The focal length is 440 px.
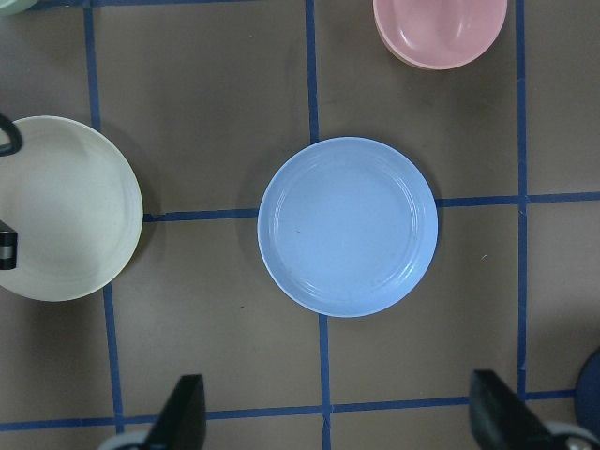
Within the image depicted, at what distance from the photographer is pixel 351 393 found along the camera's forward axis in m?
0.523

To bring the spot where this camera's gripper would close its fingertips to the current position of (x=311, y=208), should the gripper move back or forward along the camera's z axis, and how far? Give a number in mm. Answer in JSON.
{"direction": "forward", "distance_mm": 336}

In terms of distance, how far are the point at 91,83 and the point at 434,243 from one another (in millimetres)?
422

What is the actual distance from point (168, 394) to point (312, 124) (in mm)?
359

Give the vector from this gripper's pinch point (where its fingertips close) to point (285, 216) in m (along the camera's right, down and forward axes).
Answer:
(-0.031, -0.068, 0.335)

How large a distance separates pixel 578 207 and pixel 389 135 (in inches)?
9.46

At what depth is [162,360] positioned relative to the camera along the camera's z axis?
0.513m

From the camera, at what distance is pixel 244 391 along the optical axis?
51.9cm

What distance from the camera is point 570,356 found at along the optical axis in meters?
0.527

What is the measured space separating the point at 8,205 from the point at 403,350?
481mm

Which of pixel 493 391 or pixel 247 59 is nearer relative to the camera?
pixel 493 391

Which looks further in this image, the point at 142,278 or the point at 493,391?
the point at 142,278

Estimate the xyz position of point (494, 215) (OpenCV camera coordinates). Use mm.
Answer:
(225, -12, 509)

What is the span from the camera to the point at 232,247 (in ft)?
1.654

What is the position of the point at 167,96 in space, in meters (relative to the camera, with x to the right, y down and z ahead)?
(-0.150, -0.144, 0.487)

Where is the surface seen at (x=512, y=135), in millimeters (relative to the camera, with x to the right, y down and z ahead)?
(242, -103, 501)

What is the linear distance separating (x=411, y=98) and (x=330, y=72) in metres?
0.096

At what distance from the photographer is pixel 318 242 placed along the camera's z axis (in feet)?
1.642

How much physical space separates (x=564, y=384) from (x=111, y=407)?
54.8cm

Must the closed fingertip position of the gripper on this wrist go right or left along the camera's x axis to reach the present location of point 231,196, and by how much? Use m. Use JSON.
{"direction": "left", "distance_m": 0.093}

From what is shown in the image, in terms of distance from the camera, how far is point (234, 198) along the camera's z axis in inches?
19.66

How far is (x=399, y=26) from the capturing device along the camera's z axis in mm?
481

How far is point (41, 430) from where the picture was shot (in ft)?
1.696

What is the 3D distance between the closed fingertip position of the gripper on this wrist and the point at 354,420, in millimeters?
410
